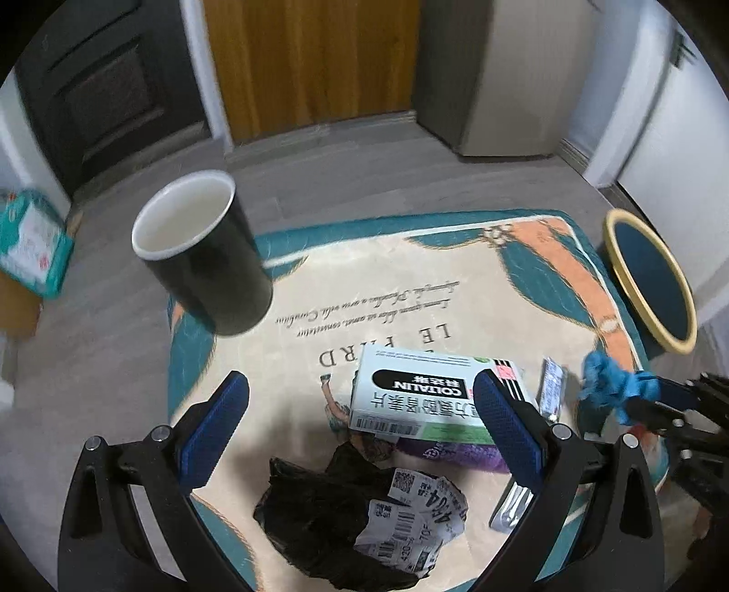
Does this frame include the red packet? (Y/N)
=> N
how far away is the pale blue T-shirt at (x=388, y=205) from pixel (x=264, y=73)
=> not in this picture
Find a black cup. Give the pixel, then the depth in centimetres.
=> (x=200, y=250), 14.1 cm
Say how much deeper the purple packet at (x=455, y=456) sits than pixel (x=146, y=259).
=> 2.7 cm
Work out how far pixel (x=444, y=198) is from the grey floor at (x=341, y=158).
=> 32.4 cm
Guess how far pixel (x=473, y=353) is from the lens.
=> 22.2 cm
